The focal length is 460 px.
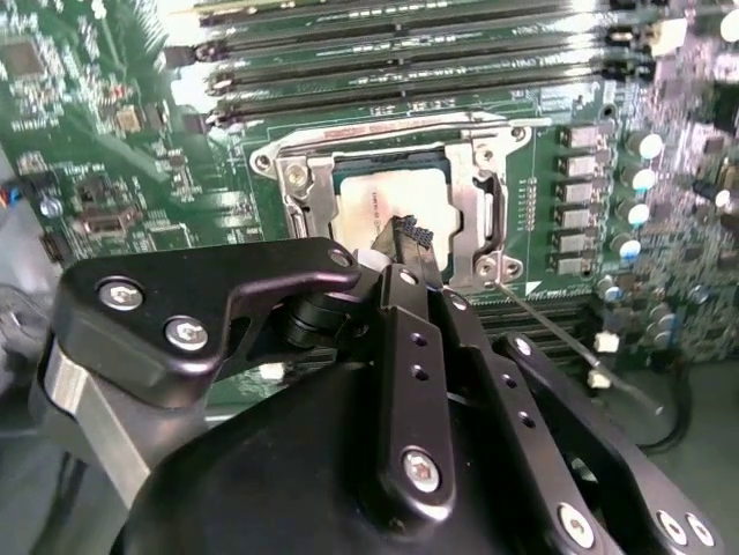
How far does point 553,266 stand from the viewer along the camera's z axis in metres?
0.19

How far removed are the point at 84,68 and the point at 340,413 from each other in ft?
0.50

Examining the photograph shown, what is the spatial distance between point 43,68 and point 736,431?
0.973ft

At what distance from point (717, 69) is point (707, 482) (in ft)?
0.49

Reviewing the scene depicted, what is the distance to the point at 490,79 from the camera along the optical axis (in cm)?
15.5

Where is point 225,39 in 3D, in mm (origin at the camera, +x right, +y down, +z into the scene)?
(-46, -75, 146)

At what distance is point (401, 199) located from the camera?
16.9 cm

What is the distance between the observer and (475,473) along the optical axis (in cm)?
7.7

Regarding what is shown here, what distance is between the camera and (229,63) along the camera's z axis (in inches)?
5.88

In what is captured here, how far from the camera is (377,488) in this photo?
0.203ft

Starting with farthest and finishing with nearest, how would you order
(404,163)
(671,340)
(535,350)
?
(671,340) > (404,163) > (535,350)

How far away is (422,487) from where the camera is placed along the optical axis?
0.204ft

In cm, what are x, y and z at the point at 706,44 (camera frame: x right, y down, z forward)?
(11.3, -7.6, 15.1)

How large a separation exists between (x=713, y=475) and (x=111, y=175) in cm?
25.5

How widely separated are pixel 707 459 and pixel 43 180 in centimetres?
27.7

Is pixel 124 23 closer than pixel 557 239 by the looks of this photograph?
Yes

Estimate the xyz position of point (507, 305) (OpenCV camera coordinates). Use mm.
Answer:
(61, 14, 200)

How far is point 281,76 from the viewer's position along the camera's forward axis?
6.03 inches

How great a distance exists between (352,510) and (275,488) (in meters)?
0.01

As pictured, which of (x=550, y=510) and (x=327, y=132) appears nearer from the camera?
(x=550, y=510)

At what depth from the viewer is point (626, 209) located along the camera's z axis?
0.569ft

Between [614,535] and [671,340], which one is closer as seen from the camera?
[614,535]

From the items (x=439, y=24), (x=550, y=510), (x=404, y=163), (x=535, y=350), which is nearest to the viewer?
(x=550, y=510)
